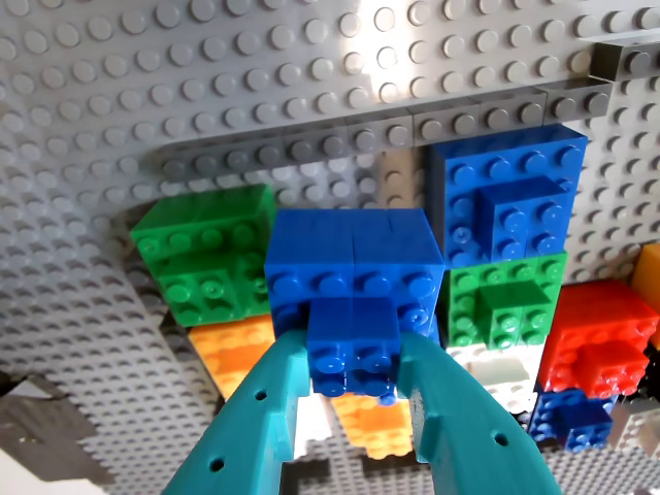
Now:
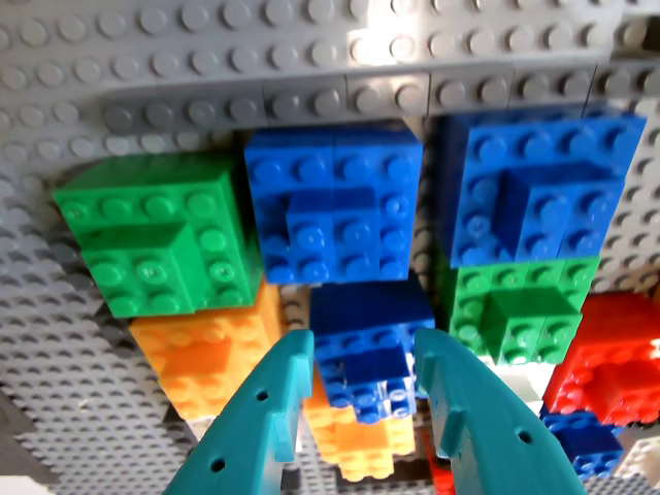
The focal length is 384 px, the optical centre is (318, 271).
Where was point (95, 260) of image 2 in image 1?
[169, 283]
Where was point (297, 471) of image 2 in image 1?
[327, 461]
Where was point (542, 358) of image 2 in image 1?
[525, 341]
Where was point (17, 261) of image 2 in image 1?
[87, 287]
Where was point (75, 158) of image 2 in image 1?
[136, 200]
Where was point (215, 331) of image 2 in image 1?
[257, 334]
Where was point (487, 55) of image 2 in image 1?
[458, 92]
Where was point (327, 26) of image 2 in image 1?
[328, 81]
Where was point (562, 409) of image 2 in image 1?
[555, 388]
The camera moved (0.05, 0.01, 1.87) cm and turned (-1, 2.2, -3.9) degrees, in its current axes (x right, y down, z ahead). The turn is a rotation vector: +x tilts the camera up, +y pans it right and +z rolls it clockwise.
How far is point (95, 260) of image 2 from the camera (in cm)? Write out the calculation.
Match in image 1: (169, 283)
Lens distortion: small
Corrected for the turn = (169, 283) rotated by (1, -2.2, 3.9) degrees = (152, 266)
Shift in x = 152 − 95 = 57 px
Pixels from centre = 152 − 318 = -166 px
Depth = (focal length × move right − pixels from centre × move ahead) ÷ shift = (384 × 0.05 − (-166) × 1.87) ÷ 57 = (19.2 − (-310.42)) ÷ 57 = 329.62 ÷ 57 = 5.8 cm
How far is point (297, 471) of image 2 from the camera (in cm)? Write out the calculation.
Match in image 1: (327, 461)
Lens distortion: small
Corrected for the turn = (327, 461) rotated by (1, -2.2, 3.9) degrees = (300, 452)
Shift in y = 452 − 471 = -19 px
Pixels from centre = 452 − 271 = 181 px
Depth = (focal length × move down − pixels from centre × move ahead) ÷ shift = (384 × 0.01 − 181 × 1.87) ÷ (-19) = (3.84 − 338.47) ÷ (-19) = -334.63 ÷ (-19) = 17.6 cm
